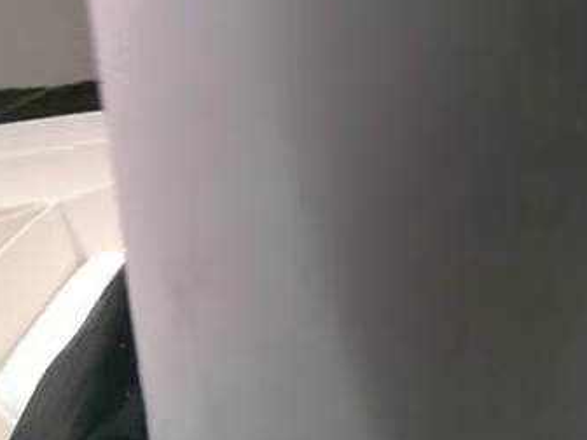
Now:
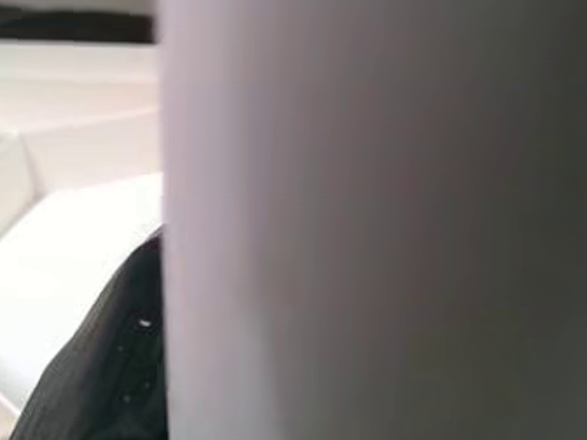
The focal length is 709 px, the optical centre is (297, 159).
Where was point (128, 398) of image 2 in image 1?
on the gripper
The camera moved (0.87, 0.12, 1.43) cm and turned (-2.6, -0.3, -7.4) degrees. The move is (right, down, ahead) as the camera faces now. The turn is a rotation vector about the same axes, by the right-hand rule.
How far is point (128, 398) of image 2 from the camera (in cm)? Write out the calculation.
In image 1: it moves with the camera, so can't triangulate
Depth by eye ≈ 6.6 cm
